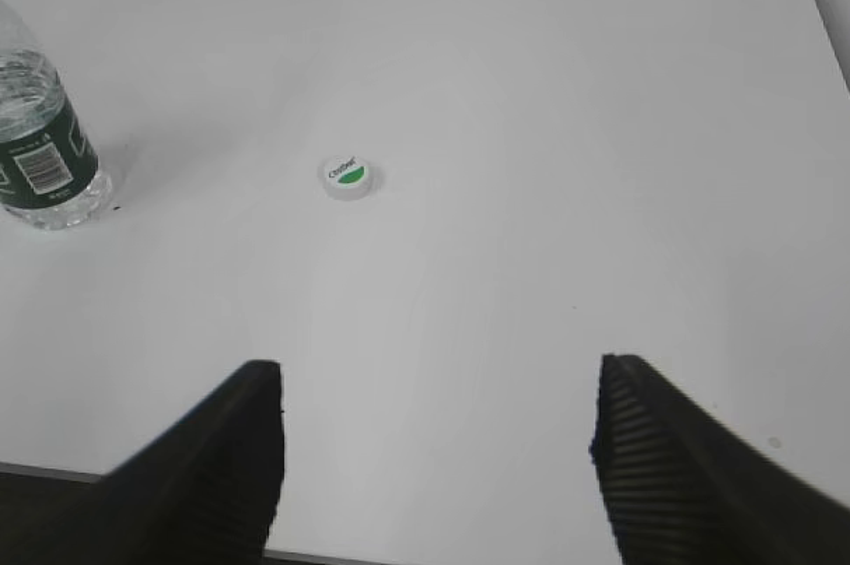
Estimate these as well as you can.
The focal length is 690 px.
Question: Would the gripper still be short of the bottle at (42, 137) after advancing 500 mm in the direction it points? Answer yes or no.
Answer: no

